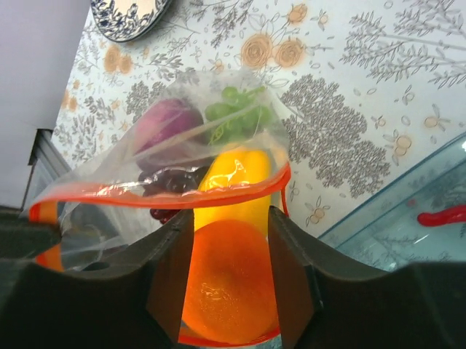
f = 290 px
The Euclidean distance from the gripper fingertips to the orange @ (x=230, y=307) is 0.053m.
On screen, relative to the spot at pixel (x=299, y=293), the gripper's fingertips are higher.
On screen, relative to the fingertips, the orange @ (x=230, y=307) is lower.
